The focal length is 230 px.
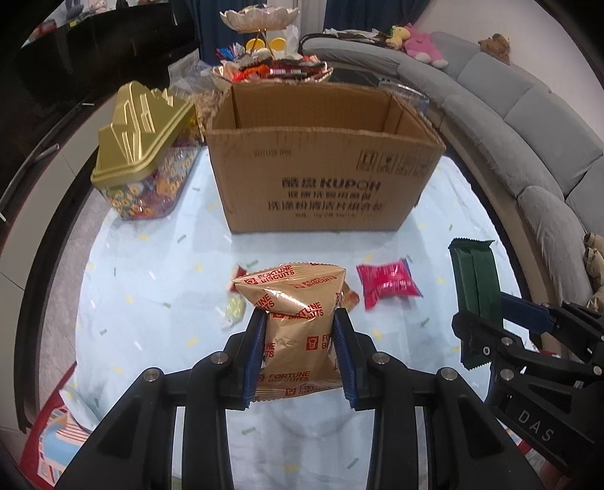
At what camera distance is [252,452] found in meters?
0.17

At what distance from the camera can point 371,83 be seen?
0.69 meters

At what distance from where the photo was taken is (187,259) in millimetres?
276

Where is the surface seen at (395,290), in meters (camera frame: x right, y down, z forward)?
(0.107, 0.038, 0.241)

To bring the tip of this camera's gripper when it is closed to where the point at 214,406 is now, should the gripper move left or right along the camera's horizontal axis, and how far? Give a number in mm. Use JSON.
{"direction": "left", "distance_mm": 24}

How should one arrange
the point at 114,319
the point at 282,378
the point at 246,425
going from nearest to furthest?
1. the point at 282,378
2. the point at 246,425
3. the point at 114,319

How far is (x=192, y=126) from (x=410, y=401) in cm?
45.4

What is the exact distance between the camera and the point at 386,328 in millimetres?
244

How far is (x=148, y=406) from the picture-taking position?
0.05 metres

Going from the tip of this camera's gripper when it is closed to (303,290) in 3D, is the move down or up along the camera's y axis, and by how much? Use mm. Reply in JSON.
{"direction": "up", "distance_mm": 18}

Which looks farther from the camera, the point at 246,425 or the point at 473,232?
the point at 473,232

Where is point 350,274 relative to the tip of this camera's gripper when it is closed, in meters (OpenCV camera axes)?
(0.062, -0.012, 0.146)

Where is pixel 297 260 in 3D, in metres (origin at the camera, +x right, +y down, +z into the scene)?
(-0.003, 0.005, 0.283)

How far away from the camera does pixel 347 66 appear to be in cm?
133.1

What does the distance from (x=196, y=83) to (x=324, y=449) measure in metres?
0.70

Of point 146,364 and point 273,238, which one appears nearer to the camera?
point 146,364

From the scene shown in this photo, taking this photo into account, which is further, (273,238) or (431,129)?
(273,238)

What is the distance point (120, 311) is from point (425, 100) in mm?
565

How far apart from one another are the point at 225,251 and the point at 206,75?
0.51 m

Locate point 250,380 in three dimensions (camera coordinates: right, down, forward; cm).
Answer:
(-1.7, 4.4, 7.3)

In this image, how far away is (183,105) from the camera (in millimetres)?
301

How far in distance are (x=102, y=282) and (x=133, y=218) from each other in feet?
0.38

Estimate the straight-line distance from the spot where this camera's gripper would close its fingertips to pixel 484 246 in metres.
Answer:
0.14

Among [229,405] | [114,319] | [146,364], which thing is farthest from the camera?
[114,319]

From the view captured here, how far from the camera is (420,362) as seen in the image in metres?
0.22

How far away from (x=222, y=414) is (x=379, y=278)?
0.23m

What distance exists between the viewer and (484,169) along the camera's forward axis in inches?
30.23
